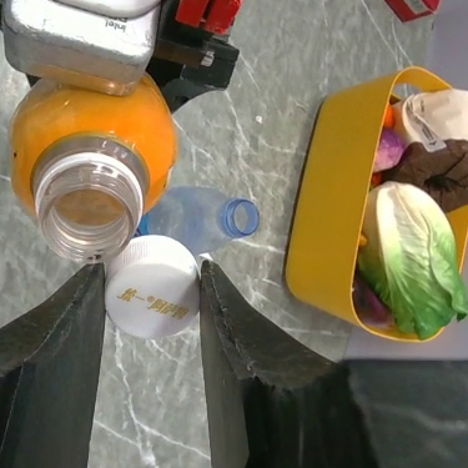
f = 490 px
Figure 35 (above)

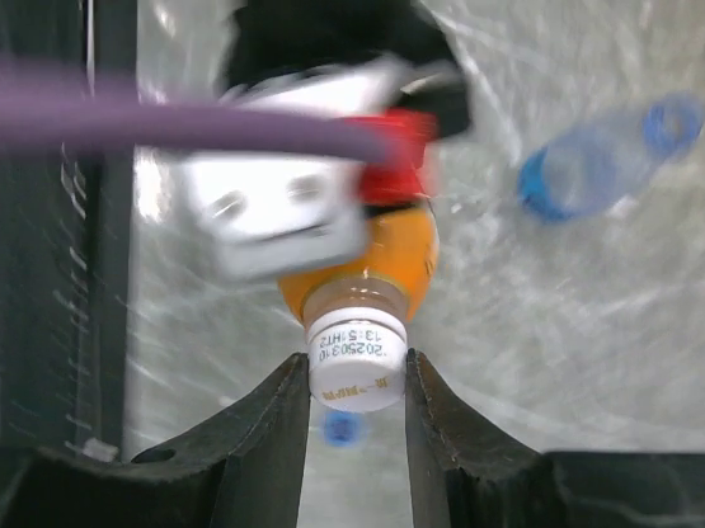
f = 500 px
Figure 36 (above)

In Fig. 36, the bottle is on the right.
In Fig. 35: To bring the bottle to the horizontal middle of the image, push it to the right.
